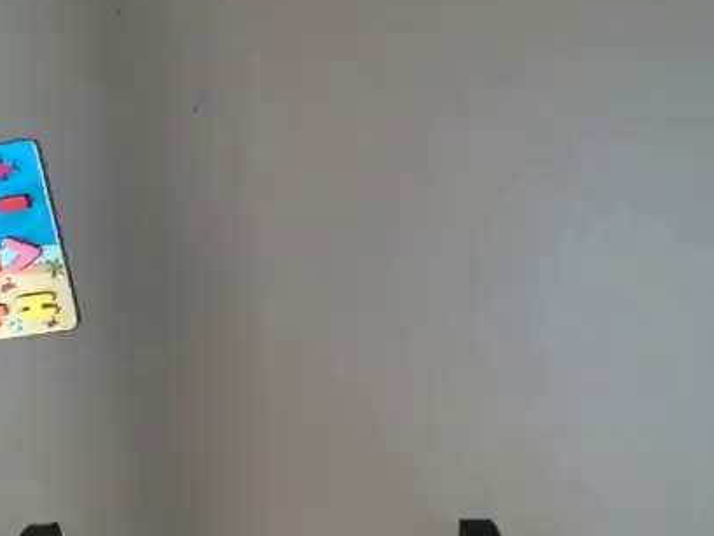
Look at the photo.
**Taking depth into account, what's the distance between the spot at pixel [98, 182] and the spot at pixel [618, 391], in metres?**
0.531 metres.

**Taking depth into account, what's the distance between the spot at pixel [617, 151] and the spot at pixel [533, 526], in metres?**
0.381 metres.

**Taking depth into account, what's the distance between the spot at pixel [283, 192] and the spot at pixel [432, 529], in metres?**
0.376 metres.

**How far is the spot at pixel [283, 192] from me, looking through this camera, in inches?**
24.0 inches.

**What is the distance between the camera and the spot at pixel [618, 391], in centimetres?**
67.3 centimetres.

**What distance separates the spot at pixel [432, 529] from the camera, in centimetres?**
69.4 centimetres.

